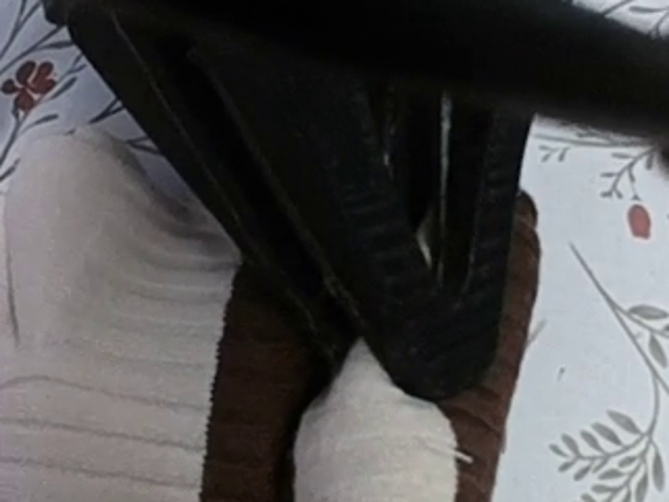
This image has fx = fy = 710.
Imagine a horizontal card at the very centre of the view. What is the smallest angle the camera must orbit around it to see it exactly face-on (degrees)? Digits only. 28
